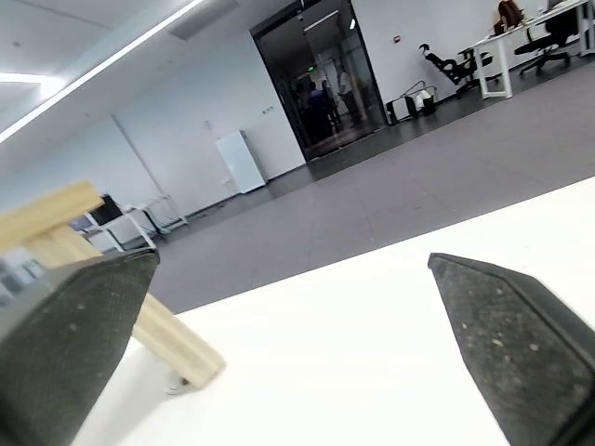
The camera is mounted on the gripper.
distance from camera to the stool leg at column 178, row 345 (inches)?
11.8 inches.
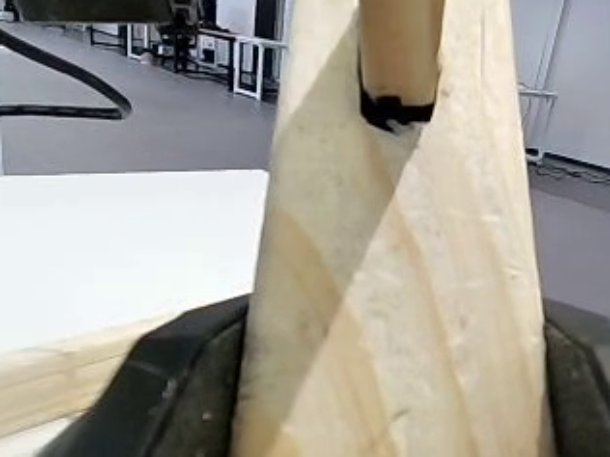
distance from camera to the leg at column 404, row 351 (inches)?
3.0 inches.
